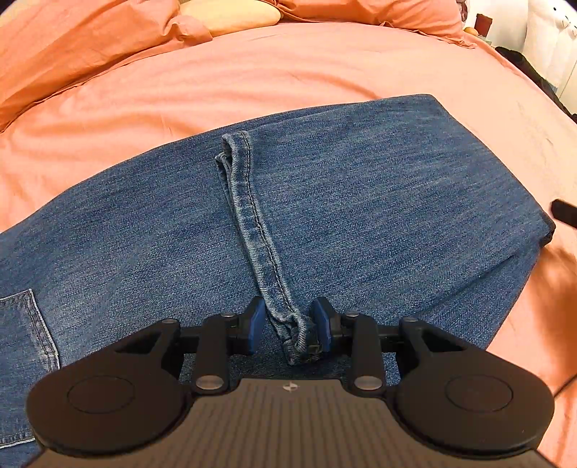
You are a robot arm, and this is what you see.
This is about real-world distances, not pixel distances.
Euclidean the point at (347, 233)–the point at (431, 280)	5.9 centimetres.
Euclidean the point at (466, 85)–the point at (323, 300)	46.0 centimetres.
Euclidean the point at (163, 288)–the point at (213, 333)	6.9 centimetres.
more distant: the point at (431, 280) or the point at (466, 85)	The point at (466, 85).
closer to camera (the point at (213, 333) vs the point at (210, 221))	The point at (213, 333).
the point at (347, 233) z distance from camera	15.4 centimetres.
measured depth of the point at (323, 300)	12.5 centimetres.
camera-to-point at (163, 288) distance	13.8 centimetres.
